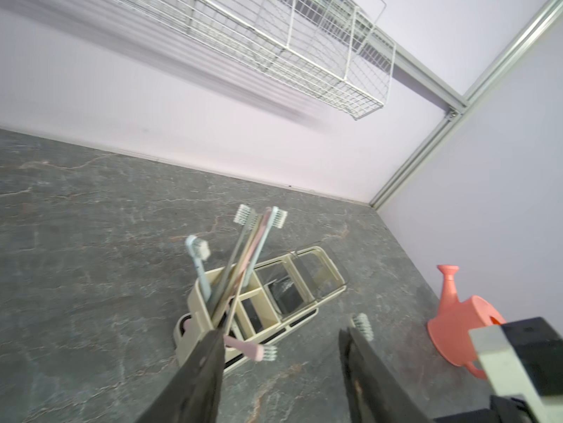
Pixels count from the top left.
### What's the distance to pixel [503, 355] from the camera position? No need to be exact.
0.14 metres

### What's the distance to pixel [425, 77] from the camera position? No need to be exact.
0.58 metres

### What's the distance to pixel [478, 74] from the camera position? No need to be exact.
0.66 metres

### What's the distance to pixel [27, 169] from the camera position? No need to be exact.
0.35 metres

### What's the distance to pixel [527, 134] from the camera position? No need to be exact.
0.61 metres

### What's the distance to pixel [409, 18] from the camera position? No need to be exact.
0.49 metres

